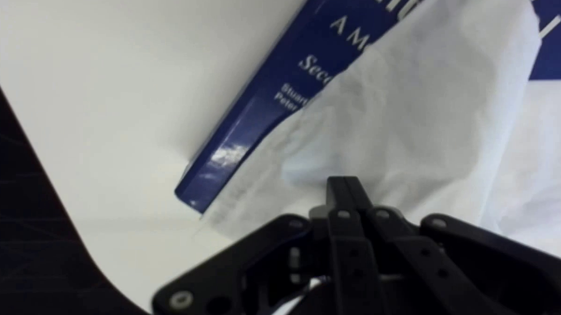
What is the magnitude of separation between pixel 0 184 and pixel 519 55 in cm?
142.4

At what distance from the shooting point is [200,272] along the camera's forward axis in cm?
9.5

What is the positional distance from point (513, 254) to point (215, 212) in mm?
152

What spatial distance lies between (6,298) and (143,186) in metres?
1.646

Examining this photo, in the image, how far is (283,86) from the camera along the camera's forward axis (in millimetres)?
173

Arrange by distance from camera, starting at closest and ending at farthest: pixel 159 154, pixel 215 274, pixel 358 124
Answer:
pixel 215 274, pixel 358 124, pixel 159 154

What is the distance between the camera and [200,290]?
0.290 feet

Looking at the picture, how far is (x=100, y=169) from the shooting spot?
0.243 meters

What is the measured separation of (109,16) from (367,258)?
192 millimetres

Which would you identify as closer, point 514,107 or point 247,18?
point 514,107

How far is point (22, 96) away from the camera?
218 mm

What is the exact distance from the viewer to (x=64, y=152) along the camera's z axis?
237mm

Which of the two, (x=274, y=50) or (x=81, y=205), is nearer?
(x=274, y=50)

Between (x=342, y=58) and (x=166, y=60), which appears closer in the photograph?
(x=342, y=58)

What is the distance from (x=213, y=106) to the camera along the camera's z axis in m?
0.220

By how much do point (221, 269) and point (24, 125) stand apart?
20.8cm

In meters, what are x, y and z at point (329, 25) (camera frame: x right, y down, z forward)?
(0.023, -0.061, 0.160)

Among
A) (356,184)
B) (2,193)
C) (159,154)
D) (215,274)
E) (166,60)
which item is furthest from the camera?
(2,193)

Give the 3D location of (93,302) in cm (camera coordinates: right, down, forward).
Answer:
(-76.4, 59.4, 139.2)

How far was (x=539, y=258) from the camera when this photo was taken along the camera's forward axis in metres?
0.101

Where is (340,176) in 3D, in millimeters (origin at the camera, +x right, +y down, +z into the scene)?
(32, 10, 184)

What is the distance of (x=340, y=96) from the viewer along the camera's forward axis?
0.573ft

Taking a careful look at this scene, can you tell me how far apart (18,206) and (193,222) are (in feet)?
4.056
